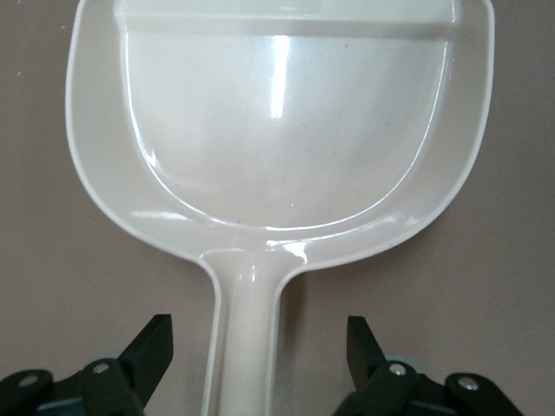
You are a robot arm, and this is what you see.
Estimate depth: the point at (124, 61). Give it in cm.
22.5 centimeters
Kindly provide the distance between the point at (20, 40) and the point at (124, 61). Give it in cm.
7.7 centimeters
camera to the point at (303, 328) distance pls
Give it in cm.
21.6 centimeters
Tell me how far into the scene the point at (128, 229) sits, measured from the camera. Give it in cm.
16.9 centimeters
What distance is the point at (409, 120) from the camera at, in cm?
21.0 centimeters
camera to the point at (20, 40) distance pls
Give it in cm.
23.1 centimeters
